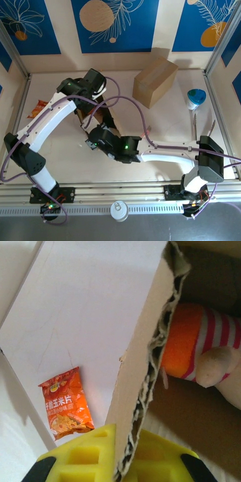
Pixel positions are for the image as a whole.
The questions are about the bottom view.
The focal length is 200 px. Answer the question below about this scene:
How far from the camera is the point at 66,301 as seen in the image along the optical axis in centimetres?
42.6

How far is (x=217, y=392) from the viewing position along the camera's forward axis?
0.215m

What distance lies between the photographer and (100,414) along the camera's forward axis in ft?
1.357

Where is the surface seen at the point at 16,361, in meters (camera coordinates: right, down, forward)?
(-0.294, 0.001, 0.546)

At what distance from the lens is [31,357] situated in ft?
1.669

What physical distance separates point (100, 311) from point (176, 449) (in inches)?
13.66

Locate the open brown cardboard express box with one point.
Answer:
[136,366]

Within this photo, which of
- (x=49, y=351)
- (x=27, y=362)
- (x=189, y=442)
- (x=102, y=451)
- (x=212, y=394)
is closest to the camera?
(x=102, y=451)

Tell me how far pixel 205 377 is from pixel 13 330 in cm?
53.4

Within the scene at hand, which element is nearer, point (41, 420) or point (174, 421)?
point (174, 421)

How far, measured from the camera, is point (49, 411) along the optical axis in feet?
1.411

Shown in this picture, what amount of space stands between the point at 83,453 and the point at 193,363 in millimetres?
130

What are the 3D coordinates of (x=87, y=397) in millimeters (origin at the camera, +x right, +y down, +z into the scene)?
(-73, 79, 428)

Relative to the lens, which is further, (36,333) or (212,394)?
(36,333)

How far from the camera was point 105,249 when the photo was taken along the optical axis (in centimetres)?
36.2

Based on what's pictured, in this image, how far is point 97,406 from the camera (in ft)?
1.370

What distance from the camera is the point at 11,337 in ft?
1.787

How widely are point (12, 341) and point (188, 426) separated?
531 mm
